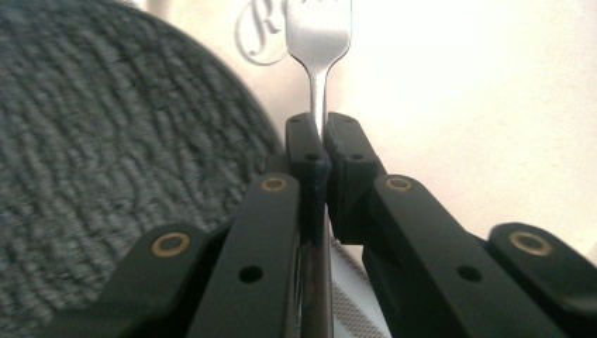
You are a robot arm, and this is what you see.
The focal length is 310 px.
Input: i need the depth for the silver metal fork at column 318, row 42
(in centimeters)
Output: 10.9 centimeters
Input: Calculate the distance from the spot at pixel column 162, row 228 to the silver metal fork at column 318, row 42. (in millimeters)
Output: 81 millimeters
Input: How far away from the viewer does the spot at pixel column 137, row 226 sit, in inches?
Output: 5.1 inches
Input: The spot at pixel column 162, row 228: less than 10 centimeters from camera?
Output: Yes
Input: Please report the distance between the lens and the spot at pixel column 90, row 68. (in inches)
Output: 4.9 inches
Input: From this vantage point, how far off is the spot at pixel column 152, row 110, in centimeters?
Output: 12.9 centimeters
